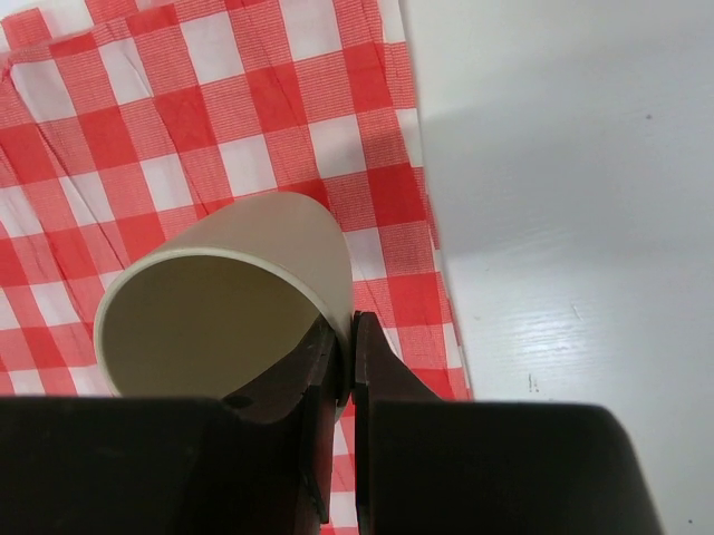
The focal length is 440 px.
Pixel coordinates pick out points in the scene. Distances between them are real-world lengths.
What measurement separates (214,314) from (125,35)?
171 millimetres

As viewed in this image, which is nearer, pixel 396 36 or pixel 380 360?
pixel 380 360

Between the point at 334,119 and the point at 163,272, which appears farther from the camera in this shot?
the point at 334,119

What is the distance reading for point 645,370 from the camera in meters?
0.27

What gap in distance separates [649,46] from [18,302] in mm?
413

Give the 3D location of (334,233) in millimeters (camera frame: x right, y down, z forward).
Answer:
(-16, -15, 213)

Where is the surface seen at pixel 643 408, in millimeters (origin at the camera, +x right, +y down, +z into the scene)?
(174, 91, 273)

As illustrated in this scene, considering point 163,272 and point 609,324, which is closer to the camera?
point 163,272

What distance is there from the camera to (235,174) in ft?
0.84

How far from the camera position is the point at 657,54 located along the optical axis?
0.21 meters

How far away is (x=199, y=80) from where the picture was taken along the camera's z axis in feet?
0.79

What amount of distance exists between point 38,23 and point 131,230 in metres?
0.12

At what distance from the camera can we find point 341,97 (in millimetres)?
236

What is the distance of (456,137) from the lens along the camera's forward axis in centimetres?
23.8

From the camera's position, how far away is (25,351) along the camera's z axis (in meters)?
0.31

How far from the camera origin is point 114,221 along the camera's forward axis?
27.4 centimetres

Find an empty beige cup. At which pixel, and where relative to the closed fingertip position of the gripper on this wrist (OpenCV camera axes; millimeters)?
(223, 295), offset (-54, -6, 35)

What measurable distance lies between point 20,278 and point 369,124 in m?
0.26
